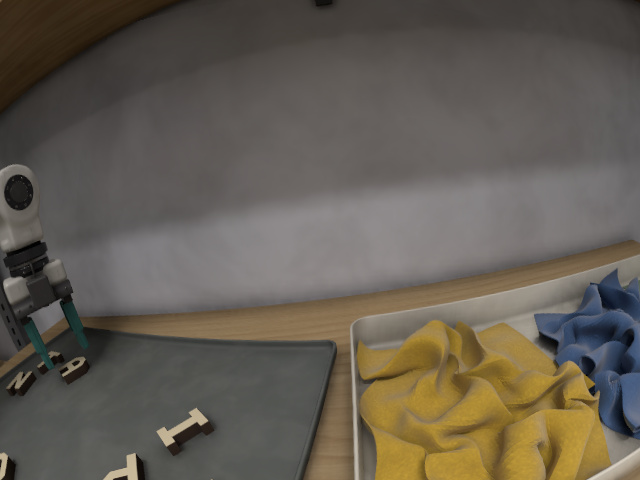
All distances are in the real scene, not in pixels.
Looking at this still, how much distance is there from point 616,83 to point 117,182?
0.930 metres

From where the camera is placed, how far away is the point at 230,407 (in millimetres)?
270

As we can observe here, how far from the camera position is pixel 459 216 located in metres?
0.435

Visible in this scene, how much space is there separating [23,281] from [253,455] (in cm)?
34.5

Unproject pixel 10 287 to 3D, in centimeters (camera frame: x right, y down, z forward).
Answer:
(-38.2, 5.9, 24.5)

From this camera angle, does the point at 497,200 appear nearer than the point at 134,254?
Yes

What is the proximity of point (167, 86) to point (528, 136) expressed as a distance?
566 mm

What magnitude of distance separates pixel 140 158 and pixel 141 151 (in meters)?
0.012

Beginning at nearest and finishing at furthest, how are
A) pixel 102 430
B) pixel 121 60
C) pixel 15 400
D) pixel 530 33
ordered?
pixel 102 430, pixel 15 400, pixel 530 33, pixel 121 60

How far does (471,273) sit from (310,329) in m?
0.271

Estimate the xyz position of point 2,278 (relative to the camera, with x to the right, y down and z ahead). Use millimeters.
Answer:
(-902, 109, 547)

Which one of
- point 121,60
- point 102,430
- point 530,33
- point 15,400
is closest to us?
point 102,430

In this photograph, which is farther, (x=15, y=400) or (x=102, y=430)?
(x=15, y=400)

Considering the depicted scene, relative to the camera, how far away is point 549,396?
0.604 feet

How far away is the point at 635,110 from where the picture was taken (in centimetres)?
34.4

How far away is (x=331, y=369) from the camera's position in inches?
11.96

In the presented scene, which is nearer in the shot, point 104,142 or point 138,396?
point 138,396

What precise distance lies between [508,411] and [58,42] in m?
0.748

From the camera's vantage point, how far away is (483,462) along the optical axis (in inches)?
6.22

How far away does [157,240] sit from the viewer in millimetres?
476

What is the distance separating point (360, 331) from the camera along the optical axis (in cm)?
32.7

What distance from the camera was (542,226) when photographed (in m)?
0.428

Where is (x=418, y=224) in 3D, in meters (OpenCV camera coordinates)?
(0.145, -0.023, 0.442)
